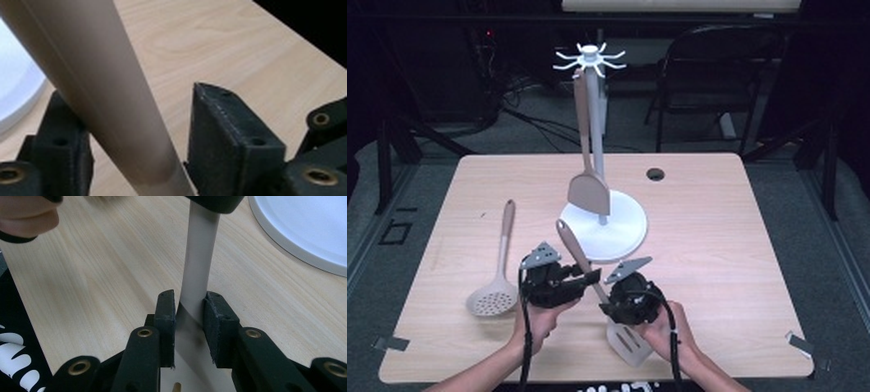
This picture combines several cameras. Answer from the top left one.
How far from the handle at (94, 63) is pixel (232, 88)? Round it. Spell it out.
twenty-eight centimetres
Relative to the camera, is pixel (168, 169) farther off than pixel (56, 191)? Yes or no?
yes
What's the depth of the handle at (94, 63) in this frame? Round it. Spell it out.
seven centimetres
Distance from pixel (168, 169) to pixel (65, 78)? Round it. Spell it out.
four centimetres
